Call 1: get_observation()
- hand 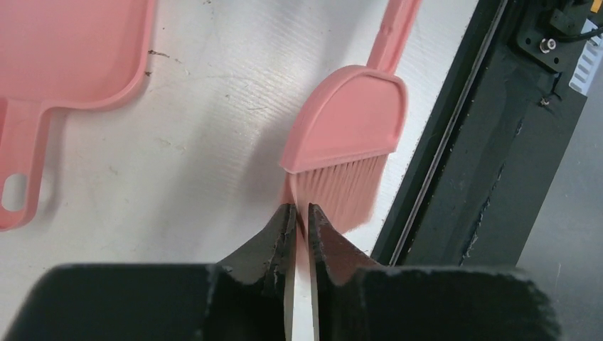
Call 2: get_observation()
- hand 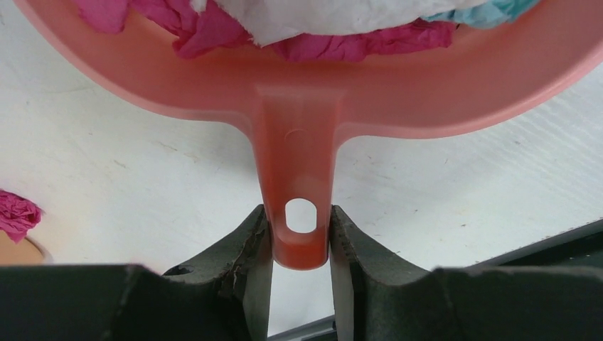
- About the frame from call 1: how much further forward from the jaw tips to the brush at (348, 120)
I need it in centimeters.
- It's 4.1 cm.
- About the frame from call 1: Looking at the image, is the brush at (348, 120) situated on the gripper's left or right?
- The brush at (348, 120)? right.
